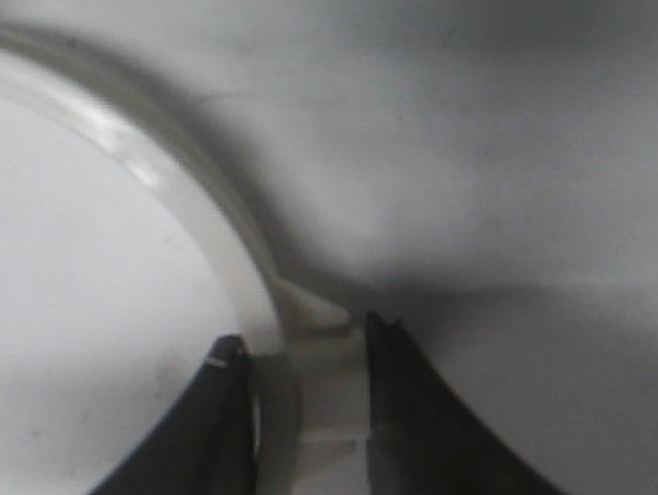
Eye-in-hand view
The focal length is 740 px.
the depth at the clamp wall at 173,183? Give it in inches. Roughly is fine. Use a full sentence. The clamp wall at 173,183 has a depth from the camera of 4 inches.
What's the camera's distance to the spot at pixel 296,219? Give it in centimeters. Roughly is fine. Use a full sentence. From where the picture was taken, the spot at pixel 296,219 is about 13 centimeters away.
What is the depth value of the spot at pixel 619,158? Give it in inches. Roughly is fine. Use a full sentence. In this image, the depth of the spot at pixel 619,158 is roughly 5 inches.
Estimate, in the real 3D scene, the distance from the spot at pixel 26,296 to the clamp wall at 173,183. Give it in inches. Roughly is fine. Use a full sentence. The vector from the spot at pixel 26,296 to the clamp wall at 173,183 has a length of 2 inches.
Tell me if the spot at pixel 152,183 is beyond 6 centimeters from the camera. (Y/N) Y.
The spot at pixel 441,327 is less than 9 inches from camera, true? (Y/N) Y.
